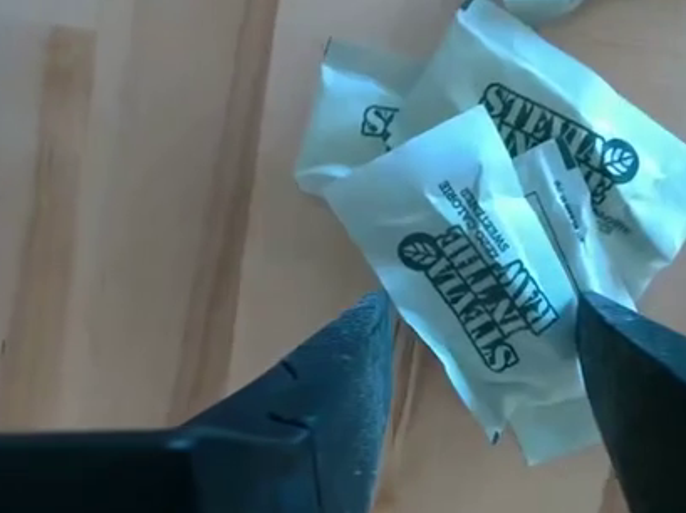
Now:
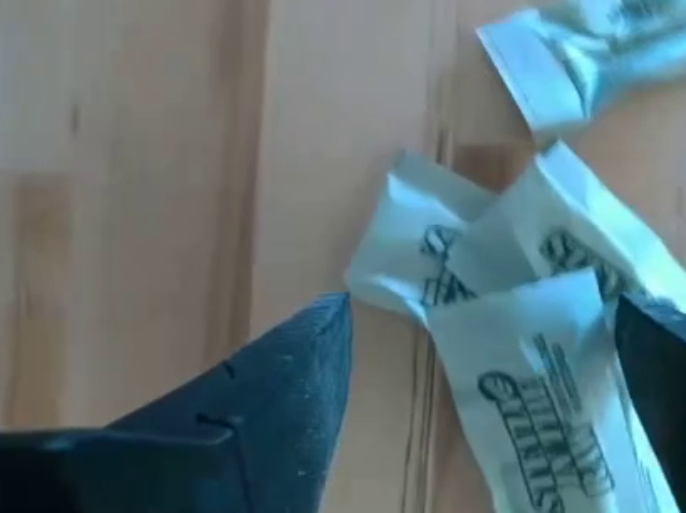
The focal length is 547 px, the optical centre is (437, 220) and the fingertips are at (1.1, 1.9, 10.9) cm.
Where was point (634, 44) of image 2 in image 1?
out of view
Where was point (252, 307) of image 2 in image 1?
[252, 196]
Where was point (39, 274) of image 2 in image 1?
[60, 127]
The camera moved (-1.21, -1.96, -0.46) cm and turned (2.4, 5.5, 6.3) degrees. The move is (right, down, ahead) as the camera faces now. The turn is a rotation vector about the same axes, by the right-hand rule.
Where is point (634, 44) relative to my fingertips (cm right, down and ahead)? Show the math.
In image 1: out of view, so can't triangulate
Estimated depth ≈ 11.5 cm
Right of the camera = (x − centre x) × depth ÷ focal length = (634 − 437) × 11.5 ÷ 547 = 4.1 cm
Down from the camera = (y − centre y) × depth ÷ focal length = (44 − 220) × 11.5 ÷ 547 = -3.7 cm
Offset = (right, down, depth) − fingertips = (4.1, -3.7, 11.5) − (1.1, 1.9, 10.9) = (3.0, -5.6, 0.6) cm
Would closing now pinch that exact spot? no
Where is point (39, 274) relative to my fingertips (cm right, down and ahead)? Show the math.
In image 1: (60, 127)
Lens distortion: small
Without the rotation = (60, 127) rotated by (-2.4, -5.5, -6.3) degrees = (-28, 192)
Disparity in y = 192 − 274 = -82 px
Pixels from centre = 192 − 220 = -28 px
Depth = (focal length × move down − pixels from centre × move ahead) ÷ disparity = (547 × (-1.96) − (-28) × (-0.46)) ÷ (-82) = (-1072.12 − 12.88) ÷ (-82) = -1085 ÷ (-82) = 13.2 cm
Right of the camera = (x − centre x) × depth ÷ focal length = (39 − 437) × 13.2 ÷ 547 = -9.6 cm
Down from the camera = (y − centre y) × depth ÷ focal length = (274 − 220) × 13.2 ÷ 547 = 1.3 cm
Offset = (right, down, depth) − fingertips = (-9.6, 1.3, 13.2) − (1.1, 1.9, 10.9) = (-10.7, -0.6, 2.3) cm
Would closing now pinch that exact spot? no
